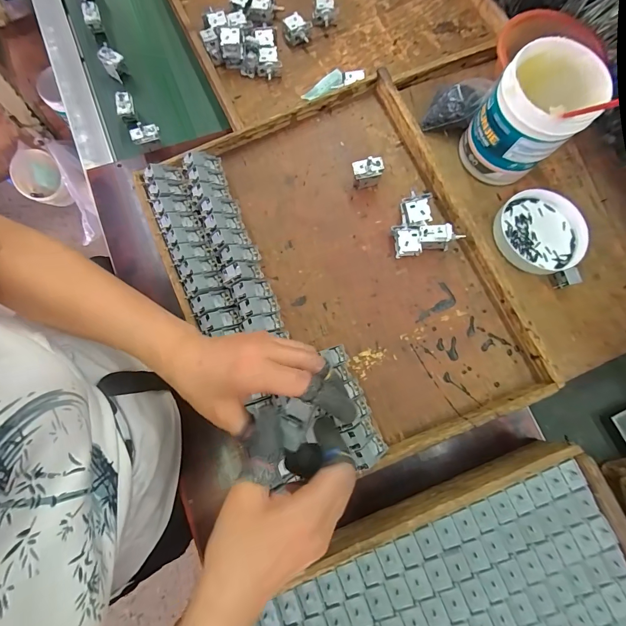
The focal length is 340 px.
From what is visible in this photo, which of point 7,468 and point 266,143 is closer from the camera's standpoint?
point 7,468

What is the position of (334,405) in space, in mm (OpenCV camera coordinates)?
(15, 70, 267)

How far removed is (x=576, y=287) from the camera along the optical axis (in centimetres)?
49.9

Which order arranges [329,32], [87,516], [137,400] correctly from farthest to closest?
[329,32]
[137,400]
[87,516]

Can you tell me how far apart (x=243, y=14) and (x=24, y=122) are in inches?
21.30

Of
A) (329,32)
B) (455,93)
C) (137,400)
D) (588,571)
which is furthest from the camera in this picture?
(329,32)

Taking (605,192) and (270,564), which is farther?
(605,192)

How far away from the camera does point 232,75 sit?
56.9 cm

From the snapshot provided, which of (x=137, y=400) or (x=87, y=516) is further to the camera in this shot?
(x=137, y=400)

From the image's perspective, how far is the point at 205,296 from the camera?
1.423 ft

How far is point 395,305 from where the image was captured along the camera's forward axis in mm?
476

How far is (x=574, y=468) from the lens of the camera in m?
0.41

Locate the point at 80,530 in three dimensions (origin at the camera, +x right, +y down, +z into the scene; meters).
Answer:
(-0.147, 0.136, 0.212)

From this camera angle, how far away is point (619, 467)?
0.47 metres

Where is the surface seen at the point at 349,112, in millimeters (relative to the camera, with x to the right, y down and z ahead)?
(53, -301, 516)

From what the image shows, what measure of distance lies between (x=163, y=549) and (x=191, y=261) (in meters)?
0.38

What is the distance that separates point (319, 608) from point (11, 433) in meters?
0.35

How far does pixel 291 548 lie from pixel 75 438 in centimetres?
16.2

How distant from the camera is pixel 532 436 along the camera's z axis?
1.622 feet

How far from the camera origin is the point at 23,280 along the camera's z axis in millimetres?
267

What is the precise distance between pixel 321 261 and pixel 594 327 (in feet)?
1.26

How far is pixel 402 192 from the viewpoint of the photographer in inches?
19.40

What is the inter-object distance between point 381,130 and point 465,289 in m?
0.26
